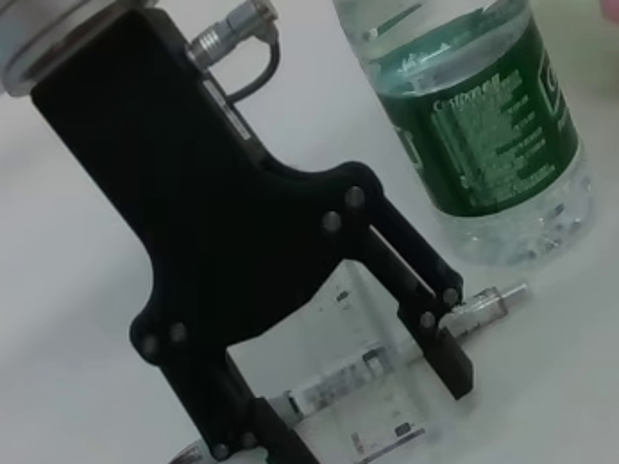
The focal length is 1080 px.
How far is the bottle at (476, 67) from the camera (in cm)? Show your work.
True size ~ 5.7 cm
Opposite edges: (382, 102), (543, 43)
Apparent size = sqrt((543 - 382)**2 + (102 - 43)**2) = 171 px
Distance = focal length * true size / apparent size = 1080 * 5.7 / 171 = 36.0 cm
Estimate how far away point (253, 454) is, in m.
0.395
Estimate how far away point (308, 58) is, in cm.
61.8
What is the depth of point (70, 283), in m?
0.548
